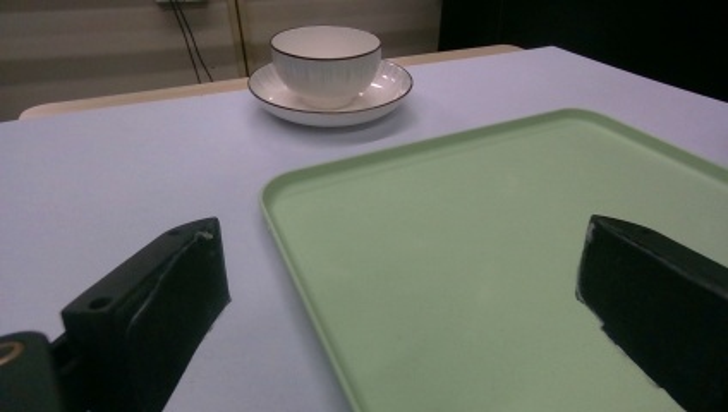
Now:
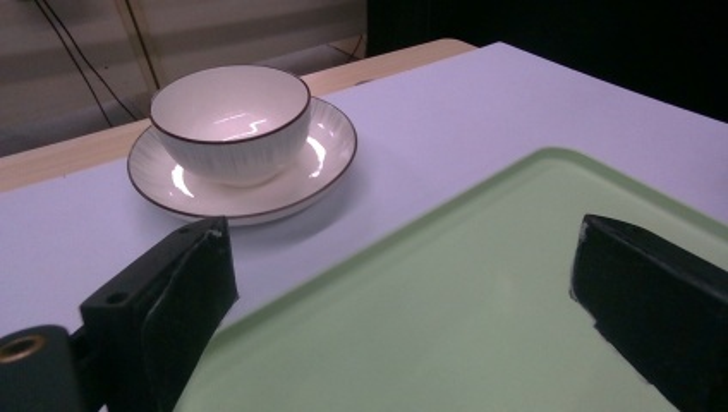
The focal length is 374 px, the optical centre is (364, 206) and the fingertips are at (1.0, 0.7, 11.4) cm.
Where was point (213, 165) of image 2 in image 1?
[309, 77]
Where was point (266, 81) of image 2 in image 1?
[350, 35]
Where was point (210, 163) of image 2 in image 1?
[307, 75]
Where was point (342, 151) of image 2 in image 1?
[399, 88]
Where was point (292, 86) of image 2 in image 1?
[369, 38]
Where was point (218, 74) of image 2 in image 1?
[316, 29]
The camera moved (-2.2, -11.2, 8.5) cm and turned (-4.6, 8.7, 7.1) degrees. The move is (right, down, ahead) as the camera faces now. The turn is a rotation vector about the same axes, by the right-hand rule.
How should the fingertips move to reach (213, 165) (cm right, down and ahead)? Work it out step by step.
Match in image 1: (309, 77)
Lens distortion: small
Without the rotation = (309, 77) rotated by (4.6, -8.7, -7.1) degrees = (228, 49)
Disparity in y = 49 - 165 = -116 px
Pixels from centre = 49 - 206 = -157 px
Depth = (focal length * move down - pixels from centre * move ahead) / disparity = (374 * (-11.2) - (-157) * 8.5) / (-116) = (-4188.8 - (-1334.5)) / (-116) = -2854.3 / (-116) = 24.6 cm
Right of the camera = (x - centre x) * depth / focal length = (213 - 364) * 24.6 / 374 = -9.9 cm
Down from the camera = (y - centre y) * depth / focal length = (165 - 206) * 24.6 / 374 = -2.7 cm
Offset = (right, down, depth) - fingertips = (-9.9, -2.7, 24.6) - (1.0, 0.7, 11.4) = (-10.9, -3.4, 13.2) cm
If I closed now, would that point be between the fingertips? no
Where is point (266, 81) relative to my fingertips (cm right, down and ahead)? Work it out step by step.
Match in image 1: (350, 35)
Lens distortion: small
Without the rotation = (350, 35) rotated by (4.6, -8.7, -7.1) degrees = (266, 0)
Disparity in y = 0 - 81 = -81 px
Pixels from centre = 0 - 206 = -206 px
Depth = (focal length * move down - pixels from centre * move ahead) / disparity = (374 * (-11.2) - (-206) * 8.5) / (-81) = (-4188.8 - (-1751)) / (-81) = -2437.8 / (-81) = 30.1 cm
Right of the camera = (x - centre x) * depth / focal length = (266 - 364) * 30.1 / 374 = -7.9 cm
Down from the camera = (y - centre y) * depth / focal length = (81 - 206) * 30.1 / 374 = -10.1 cm
Offset = (right, down, depth) - fingertips = (-7.9, -10.1, 30.1) - (1.0, 0.7, 11.4) = (-8.9, -10.8, 18.7) cm
If I closed now, would that point be between the fingertips? no
